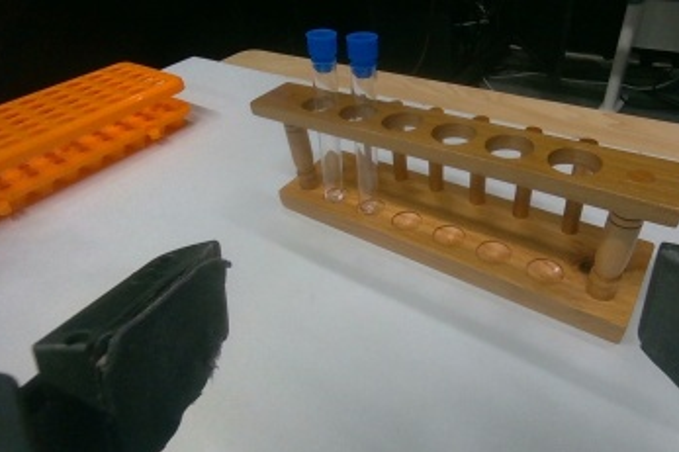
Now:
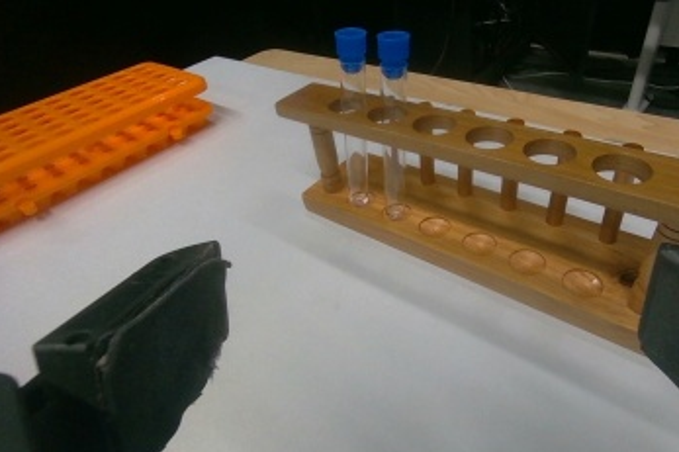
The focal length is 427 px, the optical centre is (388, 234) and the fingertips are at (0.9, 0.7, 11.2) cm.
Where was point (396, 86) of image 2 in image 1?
[366, 85]
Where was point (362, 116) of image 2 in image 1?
[334, 114]
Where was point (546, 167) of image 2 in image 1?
[506, 160]
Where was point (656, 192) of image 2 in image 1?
[604, 183]
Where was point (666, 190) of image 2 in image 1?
[613, 181]
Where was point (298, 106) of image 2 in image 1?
[272, 105]
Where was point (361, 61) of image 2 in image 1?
[332, 61]
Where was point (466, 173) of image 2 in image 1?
[437, 169]
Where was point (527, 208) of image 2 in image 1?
[495, 202]
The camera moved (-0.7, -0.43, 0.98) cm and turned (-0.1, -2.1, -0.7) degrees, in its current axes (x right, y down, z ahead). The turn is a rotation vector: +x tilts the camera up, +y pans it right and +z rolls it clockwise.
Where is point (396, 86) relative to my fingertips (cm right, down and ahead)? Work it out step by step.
In image 1: (366, 85)
Lens distortion: small
Without the rotation = (366, 85) rotated by (0.1, 2.1, 0.7) degrees = (383, 84)
Shift in x = 383 − 396 = -13 px
Pixels from centre = 383 − 388 = -5 px
Depth = (focal length × move right − pixels from centre × move ahead) / shift = (427 × (-0.7) − (-5) × 0.98) / (-13) = (-298.9 − (-4.9)) / (-13) = -294 / (-13) = 22.6 cm
Right of the camera = (x − centre x) × depth / focal length = (396 − 388) × 22.6 / 427 = 0.4 cm
Down from the camera = (y − centre y) × depth / focal length = (86 − 234) × 22.6 / 427 = -7.8 cm
Offset = (right, down, depth) − fingertips = (0.4, -7.8, 22.6) − (0.9, 0.7, 11.2) = (-0.5, -8.5, 11.4) cm
If I closed now, would that point be between the fingertips? no
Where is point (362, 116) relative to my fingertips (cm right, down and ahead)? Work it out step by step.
In image 1: (334, 114)
Lens distortion: small, but the shift is too small to rely on once the turn is undone
Depth by eye ≈ 23.5 cm
Right of the camera = (x − centre x) × depth / focal length = (362 − 388) × 23.5 / 427 = -1.4 cm
Down from the camera = (y − centre y) × depth / focal length = (116 − 234) × 23.5 / 427 = -6.5 cm
Offset = (right, down, depth) − fingertips = (-1.4, -6.5, 23.5) − (0.9, 0.7, 11.2) = (-2.3, -7.2, 12.3) cm
If I closed now, would that point be between the fingertips? no
